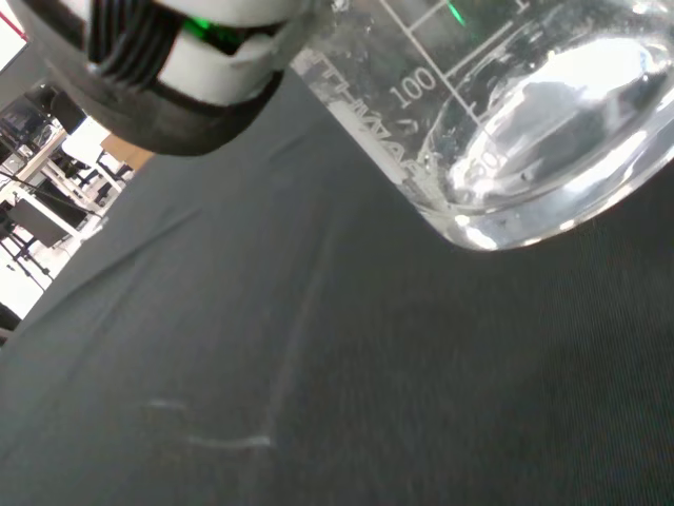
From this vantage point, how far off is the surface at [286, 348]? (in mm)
257mm or so.

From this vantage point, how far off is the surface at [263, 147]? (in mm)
511mm or so.

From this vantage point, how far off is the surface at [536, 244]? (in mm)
197mm or so.

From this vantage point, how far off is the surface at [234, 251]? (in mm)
381mm or so.

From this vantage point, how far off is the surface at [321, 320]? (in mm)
254mm or so.

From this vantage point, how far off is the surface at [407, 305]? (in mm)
221mm or so.

